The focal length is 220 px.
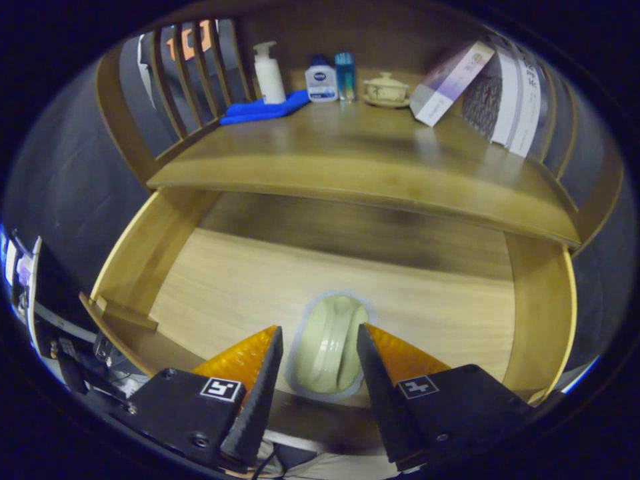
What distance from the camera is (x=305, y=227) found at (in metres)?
0.293

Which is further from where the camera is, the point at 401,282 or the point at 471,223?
the point at 401,282

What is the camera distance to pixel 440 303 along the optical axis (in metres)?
0.207

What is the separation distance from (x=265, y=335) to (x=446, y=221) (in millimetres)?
283

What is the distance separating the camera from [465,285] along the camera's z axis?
0.214 meters

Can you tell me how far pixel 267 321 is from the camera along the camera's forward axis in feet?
0.715

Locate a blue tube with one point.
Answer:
[345,75]

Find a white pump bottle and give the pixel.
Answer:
(268,72)

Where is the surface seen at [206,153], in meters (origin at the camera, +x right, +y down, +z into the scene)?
(-0.154, -0.136, 0.239)

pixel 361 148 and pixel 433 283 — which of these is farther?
pixel 433 283

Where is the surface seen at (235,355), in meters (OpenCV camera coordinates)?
(-0.046, 0.072, 0.094)

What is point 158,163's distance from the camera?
227 mm

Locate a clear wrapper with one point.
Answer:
[329, 347]

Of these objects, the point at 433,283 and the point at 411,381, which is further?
the point at 433,283

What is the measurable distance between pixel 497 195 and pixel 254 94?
52.0 cm

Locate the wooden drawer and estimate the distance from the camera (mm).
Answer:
(226,280), 254 mm

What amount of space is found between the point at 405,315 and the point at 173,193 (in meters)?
0.356

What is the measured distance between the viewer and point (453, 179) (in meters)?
0.152

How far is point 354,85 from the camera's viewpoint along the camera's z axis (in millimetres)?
305

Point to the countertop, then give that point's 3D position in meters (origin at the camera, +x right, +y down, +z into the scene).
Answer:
[353, 157], at (0.030, -0.087, 0.182)

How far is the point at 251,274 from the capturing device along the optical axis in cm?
25.7

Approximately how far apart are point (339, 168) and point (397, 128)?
0.445ft

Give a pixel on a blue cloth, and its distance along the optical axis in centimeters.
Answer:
(263, 110), 29.4 centimeters
